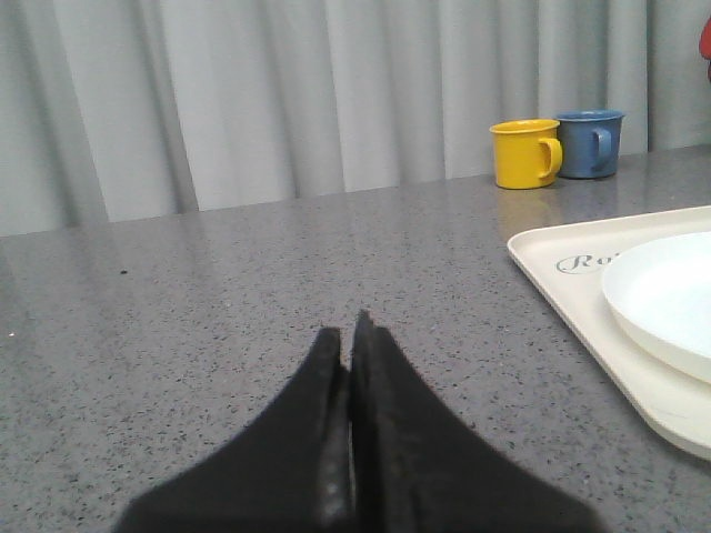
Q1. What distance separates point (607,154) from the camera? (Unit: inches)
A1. I'd estimate 24.2 inches.

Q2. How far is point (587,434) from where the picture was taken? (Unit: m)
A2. Maybe 0.237 meters.

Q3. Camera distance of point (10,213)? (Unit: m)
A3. 0.704 meters or so.

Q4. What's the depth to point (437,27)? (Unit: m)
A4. It's 0.667 meters away.

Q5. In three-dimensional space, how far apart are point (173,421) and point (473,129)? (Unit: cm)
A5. Estimated: 54.0 centimeters.

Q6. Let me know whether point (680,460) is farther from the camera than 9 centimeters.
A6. Yes

